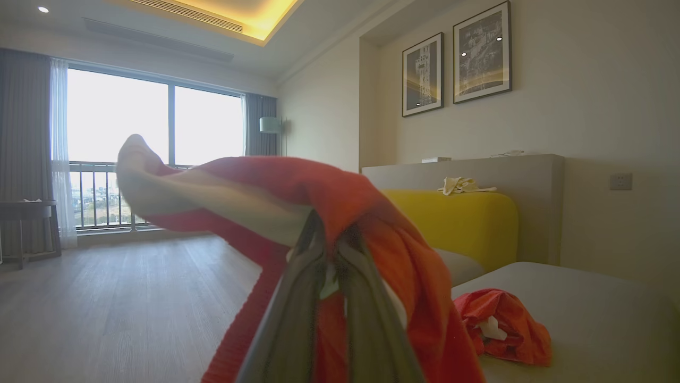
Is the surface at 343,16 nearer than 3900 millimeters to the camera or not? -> yes
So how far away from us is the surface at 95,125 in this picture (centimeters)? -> It's about 279.1 centimeters away.
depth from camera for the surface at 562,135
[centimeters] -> It's roughly 150.1 centimeters from the lens.
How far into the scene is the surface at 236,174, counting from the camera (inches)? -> I'd estimate 4.3 inches.
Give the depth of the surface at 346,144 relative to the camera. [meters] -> The surface at 346,144 sits about 2.693 meters away.
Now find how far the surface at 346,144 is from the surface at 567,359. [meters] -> About 2.372 meters, straight-line.
